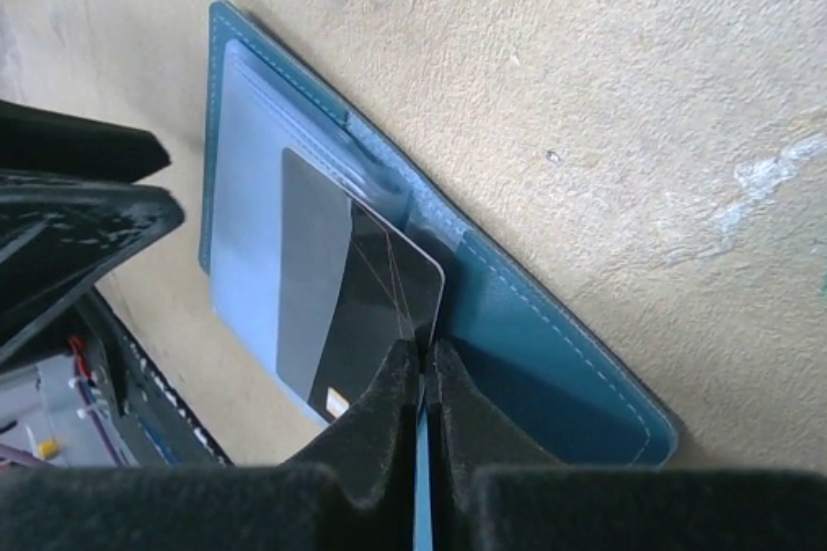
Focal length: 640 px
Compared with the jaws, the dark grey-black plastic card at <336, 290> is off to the left.
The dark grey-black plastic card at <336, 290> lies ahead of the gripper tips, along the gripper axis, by 0.8 in.
